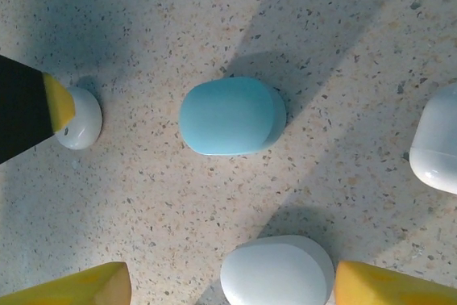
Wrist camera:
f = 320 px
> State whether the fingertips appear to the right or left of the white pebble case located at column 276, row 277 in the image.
left
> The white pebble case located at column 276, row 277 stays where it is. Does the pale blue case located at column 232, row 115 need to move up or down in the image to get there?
down
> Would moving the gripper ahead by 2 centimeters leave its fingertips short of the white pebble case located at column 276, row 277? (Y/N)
Y
